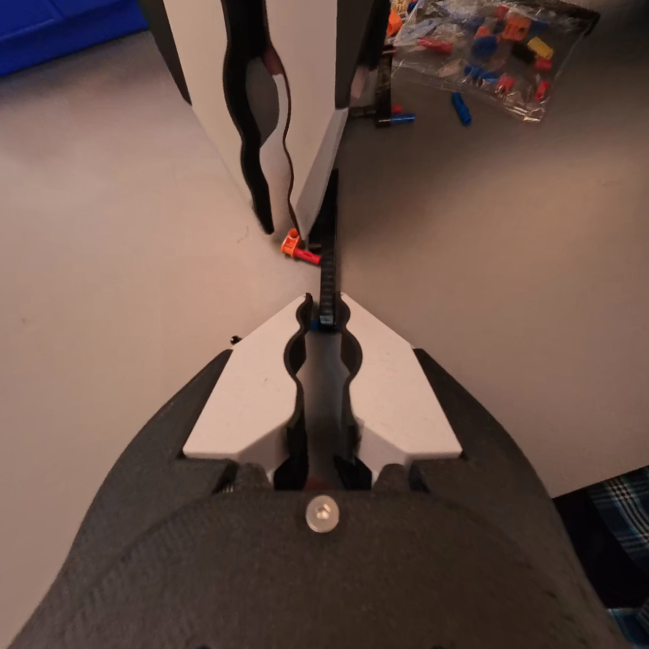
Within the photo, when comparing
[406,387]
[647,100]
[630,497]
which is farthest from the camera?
[647,100]

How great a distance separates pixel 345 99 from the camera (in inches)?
4.00

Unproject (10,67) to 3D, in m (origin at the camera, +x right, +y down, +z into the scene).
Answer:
(-0.267, -0.218, 0.231)

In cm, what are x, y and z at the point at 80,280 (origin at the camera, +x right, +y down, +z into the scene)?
(-15.8, -2.8, 17.7)

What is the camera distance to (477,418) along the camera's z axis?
7.1 centimetres

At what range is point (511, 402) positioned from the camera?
0.130 meters

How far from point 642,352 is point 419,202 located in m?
0.131

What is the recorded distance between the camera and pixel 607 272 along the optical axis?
0.140 metres

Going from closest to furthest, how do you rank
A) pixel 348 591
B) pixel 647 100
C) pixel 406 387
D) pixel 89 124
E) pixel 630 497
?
pixel 348 591 → pixel 406 387 → pixel 630 497 → pixel 647 100 → pixel 89 124

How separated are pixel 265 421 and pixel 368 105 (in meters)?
0.208

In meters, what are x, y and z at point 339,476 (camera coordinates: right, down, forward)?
(0.007, 0.073, 0.131)

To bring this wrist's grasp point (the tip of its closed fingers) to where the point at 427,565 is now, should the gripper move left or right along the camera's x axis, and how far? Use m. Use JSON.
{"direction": "right", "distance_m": 0.016}

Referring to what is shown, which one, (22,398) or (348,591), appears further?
(22,398)

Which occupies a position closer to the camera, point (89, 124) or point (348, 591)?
point (348, 591)

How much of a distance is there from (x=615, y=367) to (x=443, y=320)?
7.9cm

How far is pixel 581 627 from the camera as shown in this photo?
4.0 centimetres

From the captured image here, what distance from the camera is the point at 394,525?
4.8 centimetres

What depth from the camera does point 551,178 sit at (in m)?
0.156

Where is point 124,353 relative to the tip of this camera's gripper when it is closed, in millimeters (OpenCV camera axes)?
(-118, 33, 9)

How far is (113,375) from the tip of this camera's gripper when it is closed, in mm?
131

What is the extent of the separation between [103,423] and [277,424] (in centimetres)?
14.1

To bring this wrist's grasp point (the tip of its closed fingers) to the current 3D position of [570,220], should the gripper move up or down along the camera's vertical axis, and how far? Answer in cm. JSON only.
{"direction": "up", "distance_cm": 4.1}

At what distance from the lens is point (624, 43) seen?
173mm

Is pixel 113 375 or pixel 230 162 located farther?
pixel 113 375

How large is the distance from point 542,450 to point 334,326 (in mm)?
112

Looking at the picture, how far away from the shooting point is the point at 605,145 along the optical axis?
0.516 feet

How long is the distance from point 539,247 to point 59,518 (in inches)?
11.47
